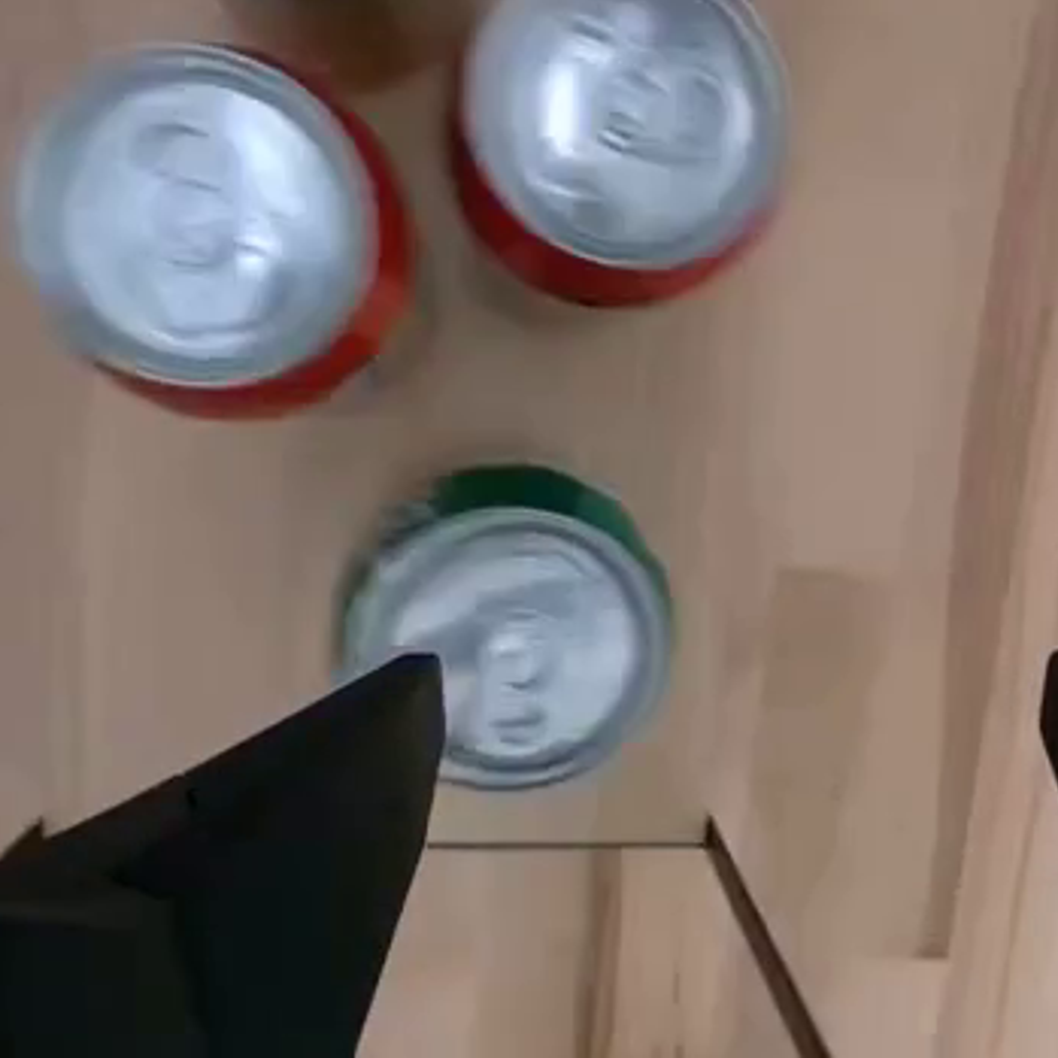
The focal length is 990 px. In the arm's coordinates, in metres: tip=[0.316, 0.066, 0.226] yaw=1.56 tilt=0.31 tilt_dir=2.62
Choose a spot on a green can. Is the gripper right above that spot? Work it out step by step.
Green can: at (507, 641)
Spot straight below the gripper: (662, 585)
Offset right in the picture ≈ -0.028 m
Offset up in the picture ≈ -0.009 m
Picture right, in the arm's axes = (cos(yaw), sin(yaw)) = (cos(1.56), sin(1.56)) = (0.011, 1.000)
Picture up, in the arm's axes = (-sin(yaw), cos(yaw)) = (-1.000, 0.011)
Move = offset right × picture right + offset up × picture up = -0.028 × (0.011, 1.000) + (-0.009) × (-1.000, 0.011) = (0.009, -0.028) m
Target = tip + move = (0.316, 0.066) + (0.009, -0.028) = (0.325, 0.038) m
Length of the move = √(0.009² + (-0.028)²) = 0.029 m
Lined up (within 0.02 m)? 0.029 ≥ 0.02, so no
